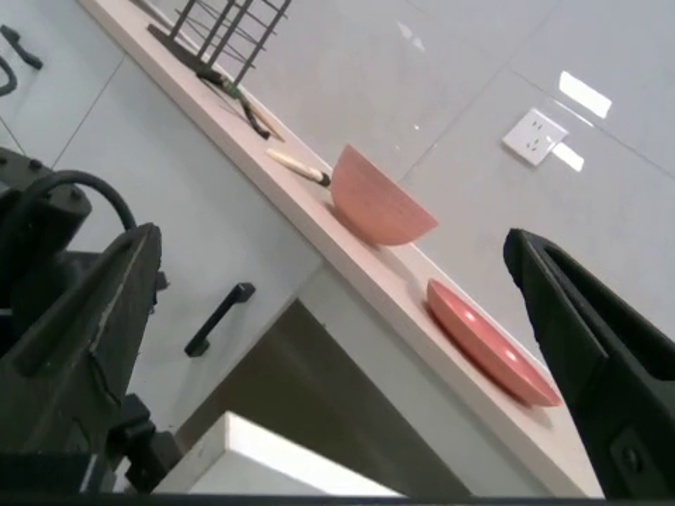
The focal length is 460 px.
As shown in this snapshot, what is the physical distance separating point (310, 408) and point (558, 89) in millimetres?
818

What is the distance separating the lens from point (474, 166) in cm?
96.7

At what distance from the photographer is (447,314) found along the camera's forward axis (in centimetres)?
42.7

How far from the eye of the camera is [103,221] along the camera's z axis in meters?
0.545

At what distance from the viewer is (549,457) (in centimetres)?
35.7

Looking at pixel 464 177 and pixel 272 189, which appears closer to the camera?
pixel 272 189

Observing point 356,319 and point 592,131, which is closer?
point 356,319

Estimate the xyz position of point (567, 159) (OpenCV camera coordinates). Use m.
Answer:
(0.436, -0.179, 0.912)

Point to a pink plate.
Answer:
[488, 338]

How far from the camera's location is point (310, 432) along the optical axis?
43.3 cm

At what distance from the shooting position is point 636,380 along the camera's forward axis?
0.081 meters

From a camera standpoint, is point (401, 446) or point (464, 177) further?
point (464, 177)

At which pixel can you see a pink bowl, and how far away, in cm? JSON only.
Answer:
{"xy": [381, 197], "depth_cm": 49.5}

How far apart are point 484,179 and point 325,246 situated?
25.00 inches

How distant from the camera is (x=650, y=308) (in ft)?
2.789

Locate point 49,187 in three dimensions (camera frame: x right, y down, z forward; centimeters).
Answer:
(-11.7, -2.7, 17.7)

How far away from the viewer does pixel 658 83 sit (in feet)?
2.861

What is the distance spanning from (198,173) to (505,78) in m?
0.733

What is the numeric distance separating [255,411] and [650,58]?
93.3 cm
